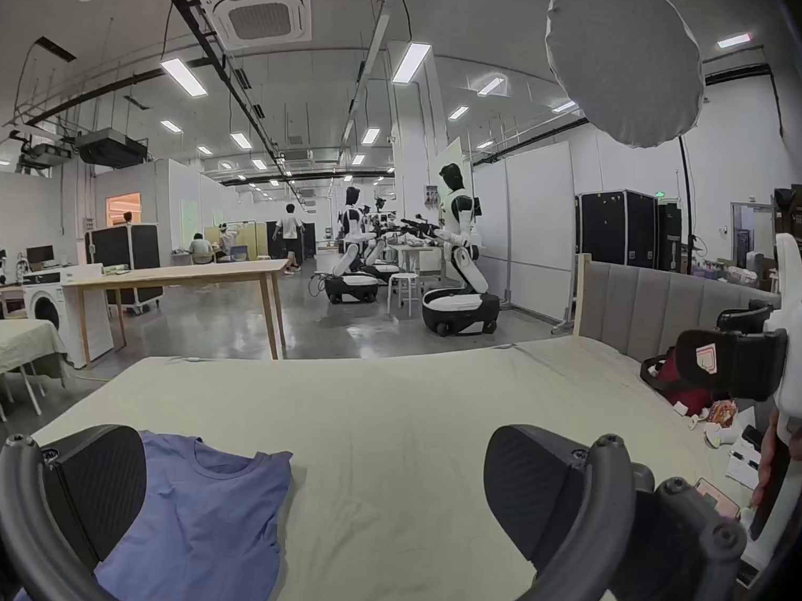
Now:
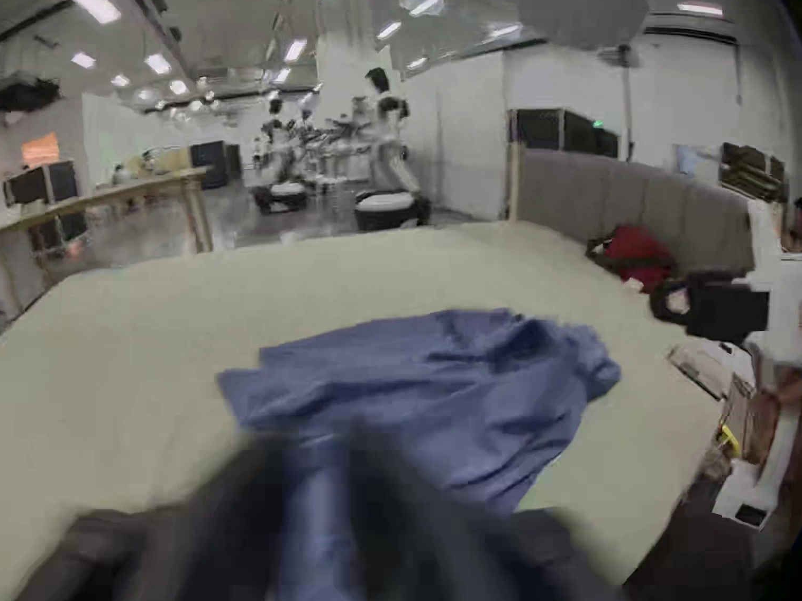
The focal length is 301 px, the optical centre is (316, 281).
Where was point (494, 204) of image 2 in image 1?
[560, 301]
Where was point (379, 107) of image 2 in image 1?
[452, 206]
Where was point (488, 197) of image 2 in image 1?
[554, 294]
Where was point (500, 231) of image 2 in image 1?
[565, 351]
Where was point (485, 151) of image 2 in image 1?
[553, 248]
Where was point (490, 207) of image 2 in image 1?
[556, 304]
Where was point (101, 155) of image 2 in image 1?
[182, 221]
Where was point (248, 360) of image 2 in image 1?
[333, 482]
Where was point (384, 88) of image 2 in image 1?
[458, 185]
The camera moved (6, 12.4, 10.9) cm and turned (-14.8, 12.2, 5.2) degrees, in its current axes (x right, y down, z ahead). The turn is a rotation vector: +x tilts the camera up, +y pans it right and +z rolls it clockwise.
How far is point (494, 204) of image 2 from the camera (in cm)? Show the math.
Same point in image 1: (560, 301)
Lens distortion: too large to triangulate
Estimated depth ≈ 257.5 cm
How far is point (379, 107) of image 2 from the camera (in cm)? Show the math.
Same point in image 1: (452, 206)
Lens distortion: too large to triangulate
Estimated depth ≈ 223.5 cm
